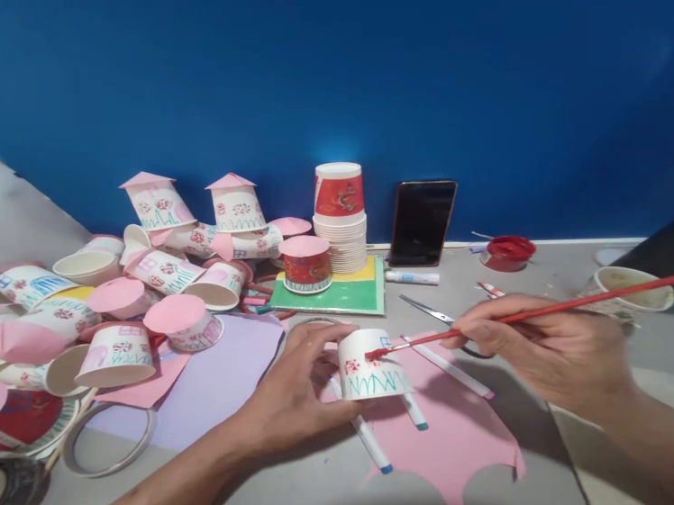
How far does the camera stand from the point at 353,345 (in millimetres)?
260

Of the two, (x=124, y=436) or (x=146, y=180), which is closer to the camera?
(x=124, y=436)

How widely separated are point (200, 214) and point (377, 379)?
1.195 feet

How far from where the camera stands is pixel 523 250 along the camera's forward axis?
1.465 ft

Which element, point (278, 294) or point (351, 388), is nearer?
point (351, 388)

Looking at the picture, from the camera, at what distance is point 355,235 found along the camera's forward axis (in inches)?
15.71

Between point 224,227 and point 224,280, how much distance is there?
0.290 ft

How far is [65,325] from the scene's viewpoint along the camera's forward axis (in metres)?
0.278

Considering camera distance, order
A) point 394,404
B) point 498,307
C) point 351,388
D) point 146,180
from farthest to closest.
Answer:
point 146,180, point 394,404, point 351,388, point 498,307

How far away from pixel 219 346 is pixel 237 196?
251 mm

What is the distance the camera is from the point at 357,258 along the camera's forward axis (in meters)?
0.425

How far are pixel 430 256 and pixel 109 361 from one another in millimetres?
472

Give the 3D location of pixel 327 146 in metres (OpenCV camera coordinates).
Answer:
(-0.015, -0.198, 0.432)

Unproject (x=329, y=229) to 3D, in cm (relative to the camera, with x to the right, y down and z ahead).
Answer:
(-1.0, -3.8, 38.1)

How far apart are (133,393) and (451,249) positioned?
1.663 feet

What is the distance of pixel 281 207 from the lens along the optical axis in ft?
1.436

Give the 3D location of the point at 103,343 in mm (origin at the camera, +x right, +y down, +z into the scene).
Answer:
(-249, 128, 281)

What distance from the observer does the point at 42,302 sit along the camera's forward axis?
30.6 centimetres

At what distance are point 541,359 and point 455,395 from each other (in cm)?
16.7

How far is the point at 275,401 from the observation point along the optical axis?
0.672 feet

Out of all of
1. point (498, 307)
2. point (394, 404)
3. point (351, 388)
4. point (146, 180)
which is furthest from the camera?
point (146, 180)

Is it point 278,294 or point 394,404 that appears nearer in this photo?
point 394,404

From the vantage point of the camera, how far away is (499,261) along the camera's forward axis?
1.460ft
